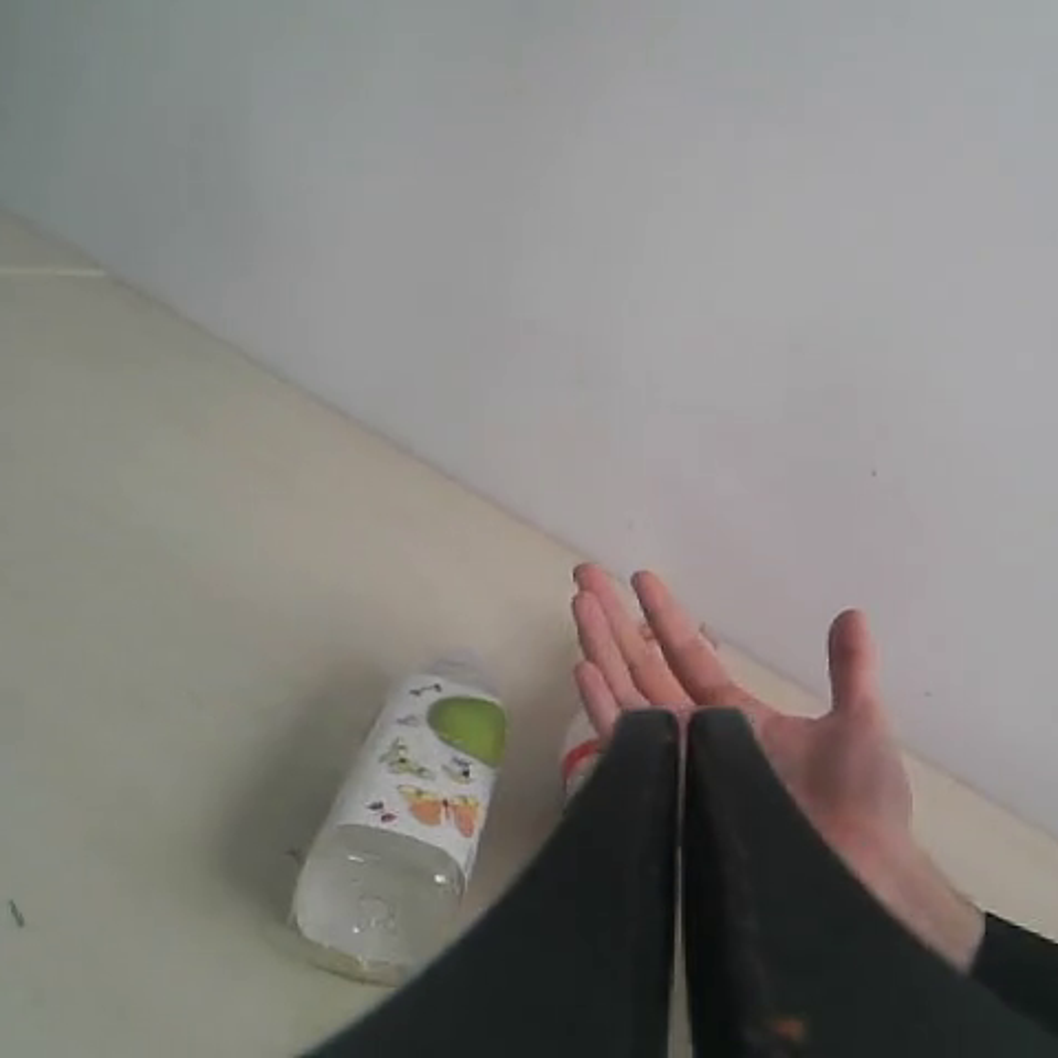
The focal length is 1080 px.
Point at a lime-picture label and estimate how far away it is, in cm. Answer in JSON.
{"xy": [408, 816], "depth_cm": 42.7}
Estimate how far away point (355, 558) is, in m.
0.72
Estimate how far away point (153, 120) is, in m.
0.95
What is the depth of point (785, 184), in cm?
70.1
